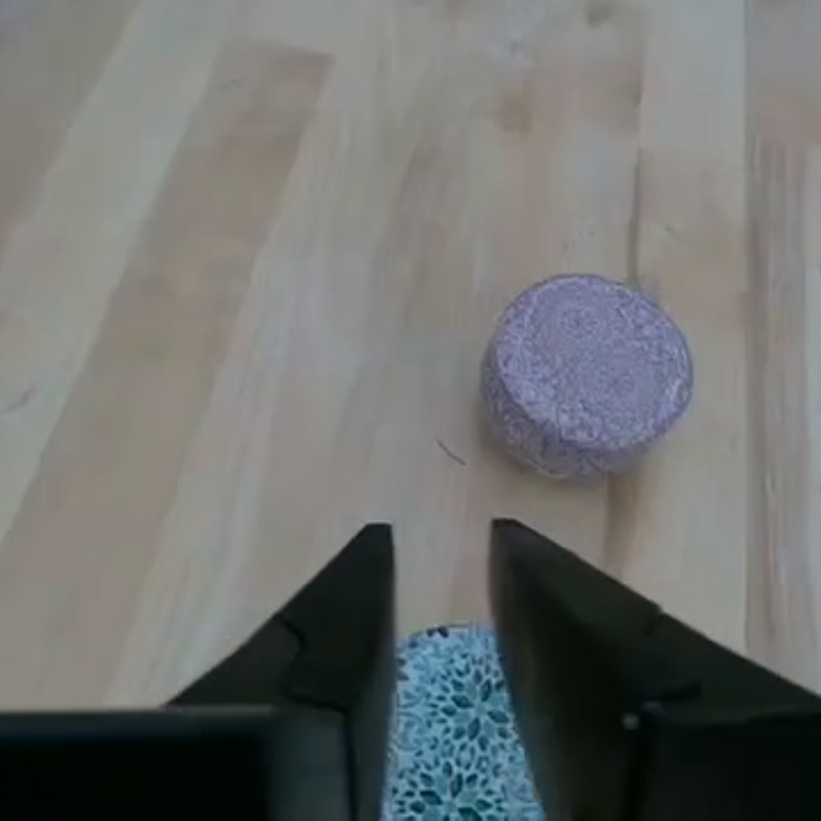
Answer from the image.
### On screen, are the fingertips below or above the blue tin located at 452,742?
above

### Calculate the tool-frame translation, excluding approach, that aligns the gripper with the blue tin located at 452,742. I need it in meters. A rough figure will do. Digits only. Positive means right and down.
[0.01, 0.08]

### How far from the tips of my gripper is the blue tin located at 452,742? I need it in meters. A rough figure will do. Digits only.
0.09

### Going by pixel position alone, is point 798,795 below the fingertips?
yes

